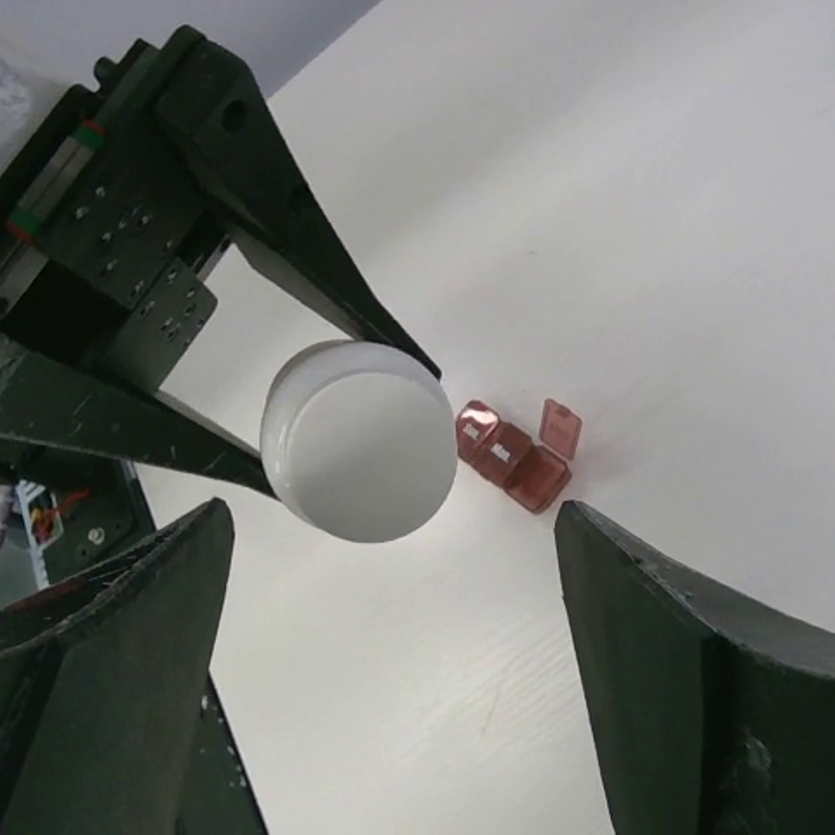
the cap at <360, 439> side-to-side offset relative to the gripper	Left: 0.7 centimetres
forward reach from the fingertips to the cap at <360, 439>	1.2 centimetres
